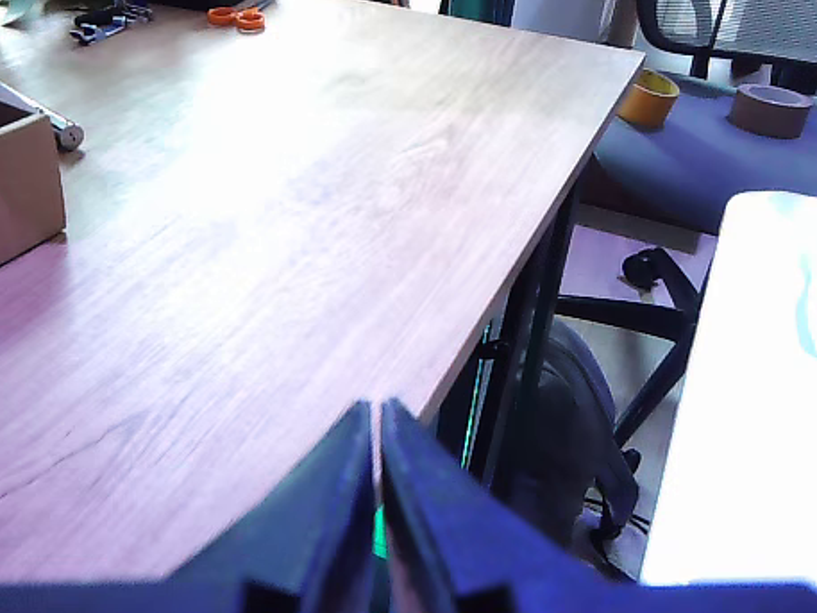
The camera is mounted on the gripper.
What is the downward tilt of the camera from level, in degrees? 37°
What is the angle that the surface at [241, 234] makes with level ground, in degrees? 0°
